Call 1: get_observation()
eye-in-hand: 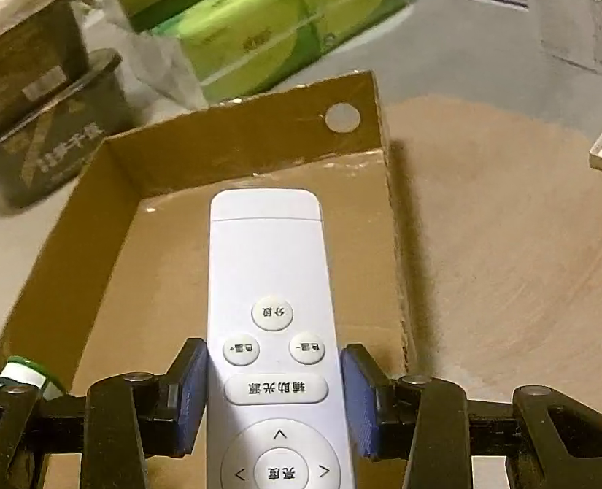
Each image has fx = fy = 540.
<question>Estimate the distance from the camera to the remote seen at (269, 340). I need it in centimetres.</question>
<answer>13.7cm.</answer>
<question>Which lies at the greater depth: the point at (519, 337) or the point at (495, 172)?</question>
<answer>The point at (495, 172).</answer>
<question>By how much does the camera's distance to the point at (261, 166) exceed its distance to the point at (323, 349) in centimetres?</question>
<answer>26.9cm.</answer>
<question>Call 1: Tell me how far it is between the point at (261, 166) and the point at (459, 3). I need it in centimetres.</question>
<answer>30.6cm.</answer>
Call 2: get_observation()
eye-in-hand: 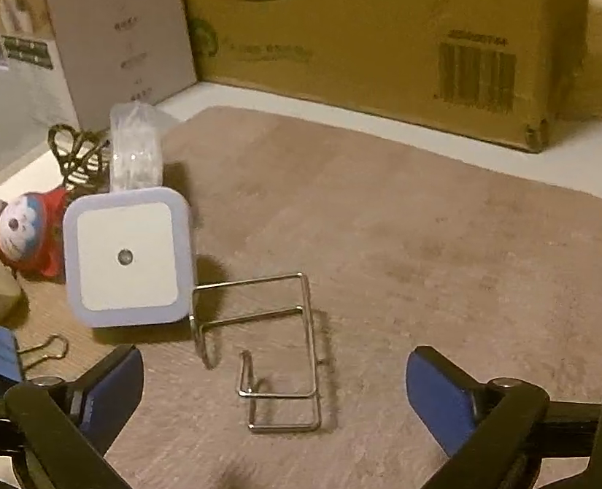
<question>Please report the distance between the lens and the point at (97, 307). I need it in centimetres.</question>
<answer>24.6cm.</answer>
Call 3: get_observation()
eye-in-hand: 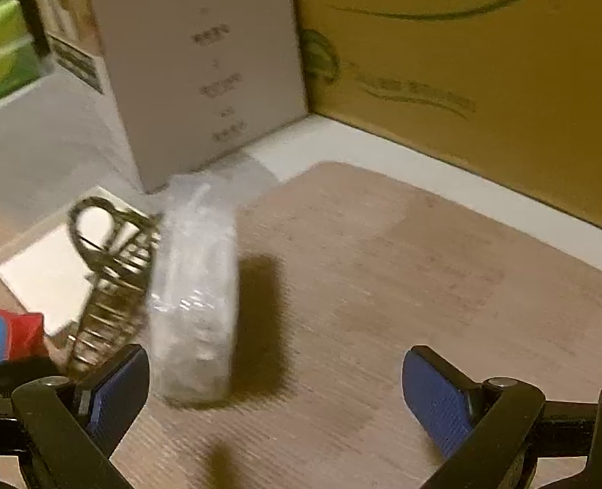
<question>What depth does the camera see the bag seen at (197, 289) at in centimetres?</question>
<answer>19.1cm.</answer>
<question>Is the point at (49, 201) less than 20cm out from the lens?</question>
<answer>No.</answer>
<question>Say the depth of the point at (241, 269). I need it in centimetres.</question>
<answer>26.4cm.</answer>
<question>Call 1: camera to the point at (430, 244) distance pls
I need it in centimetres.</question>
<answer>30.9cm.</answer>
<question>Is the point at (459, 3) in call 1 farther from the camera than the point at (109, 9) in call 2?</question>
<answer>Yes.</answer>
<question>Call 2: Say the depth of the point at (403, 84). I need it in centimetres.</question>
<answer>37.9cm.</answer>
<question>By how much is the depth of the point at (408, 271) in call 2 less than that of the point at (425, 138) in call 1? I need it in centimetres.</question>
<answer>10.2cm.</answer>
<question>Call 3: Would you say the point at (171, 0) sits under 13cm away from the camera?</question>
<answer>No.</answer>
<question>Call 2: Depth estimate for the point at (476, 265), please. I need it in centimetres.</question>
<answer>27.6cm.</answer>
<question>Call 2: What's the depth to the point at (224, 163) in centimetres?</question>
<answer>37.6cm.</answer>
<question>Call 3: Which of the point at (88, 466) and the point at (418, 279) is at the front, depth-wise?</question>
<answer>The point at (88, 466).</answer>
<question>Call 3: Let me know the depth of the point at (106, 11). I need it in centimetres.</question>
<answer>25.4cm.</answer>
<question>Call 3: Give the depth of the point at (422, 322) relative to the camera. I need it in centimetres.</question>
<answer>22.6cm.</answer>
